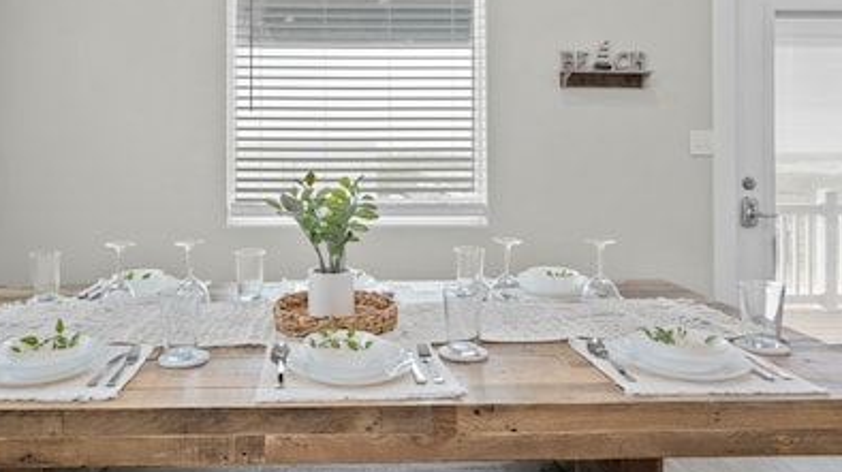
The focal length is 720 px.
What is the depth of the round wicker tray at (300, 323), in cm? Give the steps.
Edges: (271, 313), (398, 312)
True span ≈ 29.2 cm
Span in pixels = √((398 - 271)² + (313 - 312)²) = 127 px
Depth = focal length × true span / span in pixels = 720 × 29.2 / 127 = 165.5 cm
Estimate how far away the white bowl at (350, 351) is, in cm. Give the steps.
Edges: (301, 348), (399, 353)
True span ≈ 18.4 cm
Span in pixels = √((399 - 301)² + (353 - 348)²) = 98 px
Depth = focal length × true span / span in pixels = 720 × 18.4 / 98 = 135.2 cm
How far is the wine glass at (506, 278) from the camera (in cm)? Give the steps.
Edges: (508, 237), (504, 300)
True span ≈ 18.5 cm
Span in pixels = √((508 - 504)² + (300 - 237)²) = 63 px
Depth = focal length × true span / span in pixels = 720 × 18.5 / 63 = 211.4 cm
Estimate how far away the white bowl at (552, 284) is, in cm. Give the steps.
Edges: (517, 279), (586, 284)
True span ≈ 19.3 cm
Span in pixels = √((586 - 517)² + (284 - 279)²) = 69 px
Depth = focal length × true span / span in pixels = 720 × 19.3 / 69 = 201.4 cm
